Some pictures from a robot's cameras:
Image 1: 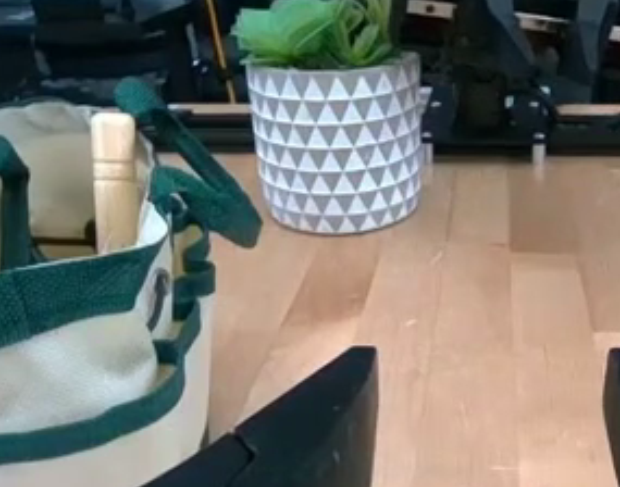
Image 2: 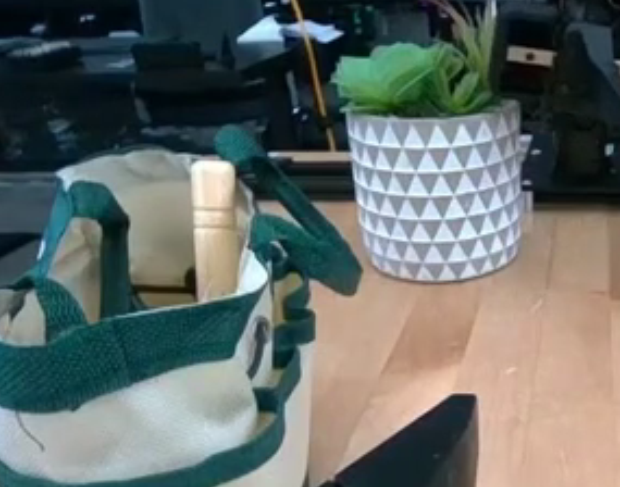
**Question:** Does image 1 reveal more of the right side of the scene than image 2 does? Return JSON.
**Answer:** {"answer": "yes"}

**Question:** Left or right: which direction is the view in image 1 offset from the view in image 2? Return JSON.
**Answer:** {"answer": "right"}

